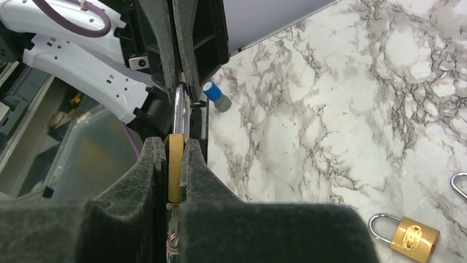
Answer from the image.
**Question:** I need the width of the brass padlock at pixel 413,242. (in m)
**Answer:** 0.035 m

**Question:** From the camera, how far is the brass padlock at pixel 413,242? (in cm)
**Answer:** 29.5 cm

